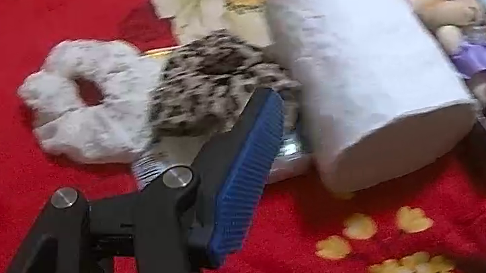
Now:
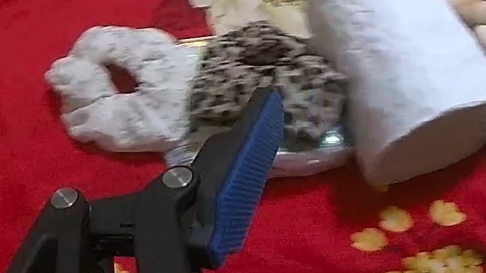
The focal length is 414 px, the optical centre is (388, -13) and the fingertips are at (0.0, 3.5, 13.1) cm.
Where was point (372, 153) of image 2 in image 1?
[327, 161]
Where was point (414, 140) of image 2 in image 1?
[366, 147]
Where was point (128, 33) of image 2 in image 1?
[96, 46]
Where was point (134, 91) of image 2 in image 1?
[99, 104]
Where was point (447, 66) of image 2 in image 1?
[407, 68]
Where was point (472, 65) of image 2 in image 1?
[432, 67]
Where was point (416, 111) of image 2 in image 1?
[366, 118]
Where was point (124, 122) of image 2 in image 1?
[91, 135]
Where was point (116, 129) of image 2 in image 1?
[83, 141]
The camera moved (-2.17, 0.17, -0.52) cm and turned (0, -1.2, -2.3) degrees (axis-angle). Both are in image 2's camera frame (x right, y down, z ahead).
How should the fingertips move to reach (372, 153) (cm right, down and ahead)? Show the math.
Same point in image 1: (327, 161)
Lens distortion: too large to triangulate
Depth by eye ≈ 19.5 cm
Right of the camera ≈ -0.8 cm
Down from the camera ≈ 8.3 cm
Offset = (right, down, depth) - fingertips = (-0.8, 8.3, 19.5) - (0.0, 3.5, 13.1) = (-0.8, 4.8, 6.4) cm
Is that point where the fingertips would close? no
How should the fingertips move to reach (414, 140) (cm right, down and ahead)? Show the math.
Same point in image 1: (366, 147)
Lens distortion: small
With the camera's turn undone = (366, 147) rotated by (0, 1.2, 2.3) degrees = (368, 146)
Parallax in x = 368 - 414 = -46 px
Pixels from centre = 368 - 388 = -20 px
Depth = (focal length × move right - pixels from centre × move ahead) / parallax = (414 × (-2.17) - (-20) × (-0.52)) / (-46) = (-898.38 - 10.4) / (-46) = -908.78 / (-46) = 19.8 cm
Right of the camera ≈ 1.3 cm
Down from the camera ≈ 7.6 cm
Offset = (right, down, depth) - fingertips = (1.3, 7.6, 19.8) - (0.0, 3.5, 13.1) = (1.3, 4.1, 6.7) cm
Is that point where the fingertips would close? no
